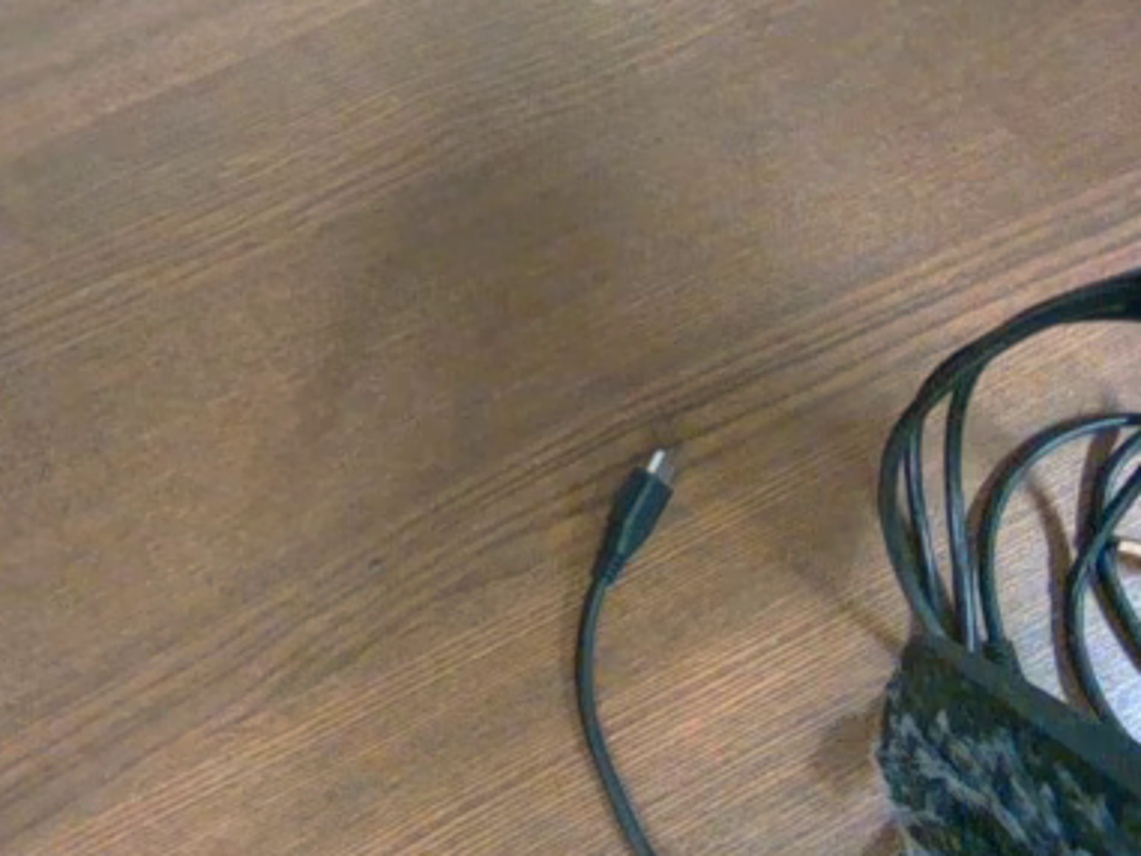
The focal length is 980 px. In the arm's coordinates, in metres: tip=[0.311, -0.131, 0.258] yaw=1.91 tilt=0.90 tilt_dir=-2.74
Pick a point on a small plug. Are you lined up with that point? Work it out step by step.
Small plug: at (645, 495)
Where the gripper would land if lowered straight down: (486, 761)
Error right in the image ≈ 0.061 m
Error up in the image ≈ 0.093 m
Image right, in the arm's axes = (cos(yaw), sin(yaw)) = (cos(1.91), sin(1.91)) = (-0.333, 0.943)
Image up, in the arm's axes = (-sin(yaw), cos(yaw)) = (-0.943, -0.333)
Move = error right * image right + error up * image up = 0.061 * (-0.333, 0.943) + 0.093 * (-0.943, -0.333) = (-0.108, 0.027) m
New position = tip + move = (0.311, -0.131) + (-0.108, 0.027) = (0.203, -0.104) m
Distance to move = sqrt((-0.108)^2 + 0.027^2) = 0.111 m
Lined up (within 0.02 m)? 0.111 >= 0.02, so no
